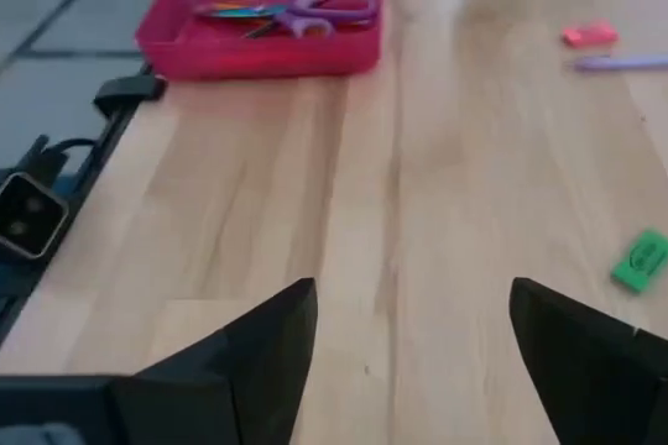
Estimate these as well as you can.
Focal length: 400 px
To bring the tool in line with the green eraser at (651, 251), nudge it right.
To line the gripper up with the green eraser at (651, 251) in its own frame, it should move 15.6 centimetres to the right and 4.3 centimetres down.
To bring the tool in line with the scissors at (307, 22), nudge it left.
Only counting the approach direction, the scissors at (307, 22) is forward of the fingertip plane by 30.3 centimetres.
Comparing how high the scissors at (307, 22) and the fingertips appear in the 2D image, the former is higher.
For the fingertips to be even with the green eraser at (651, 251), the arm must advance 12.2 centimetres.
